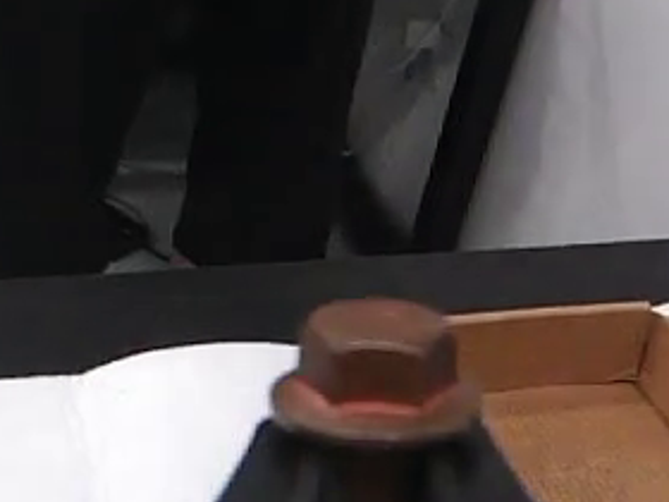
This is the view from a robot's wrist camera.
I'd like to know the width of the rusty bolt near <376, 378>.
15 mm
At what distance from the camera does the rusty bolt near <376, 378> appear?
108 mm
